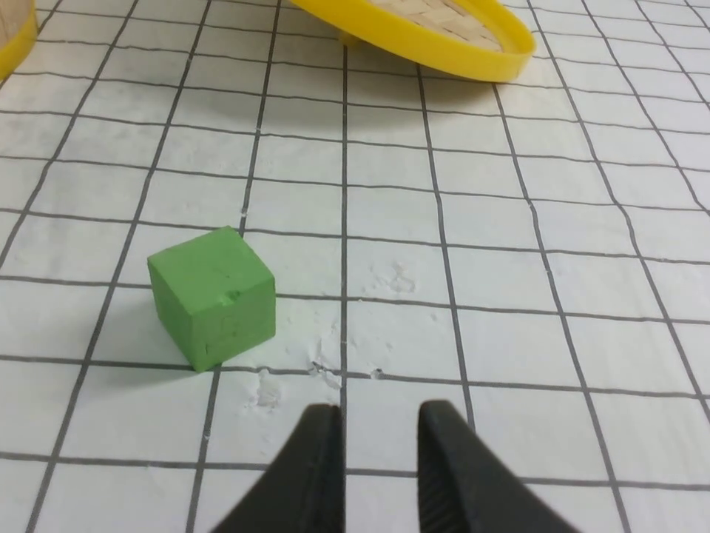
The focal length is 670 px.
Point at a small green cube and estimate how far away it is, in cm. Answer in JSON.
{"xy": [210, 276], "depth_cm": 23.8}
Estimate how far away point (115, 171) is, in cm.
33.2
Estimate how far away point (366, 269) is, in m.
0.301
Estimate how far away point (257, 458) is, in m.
0.229
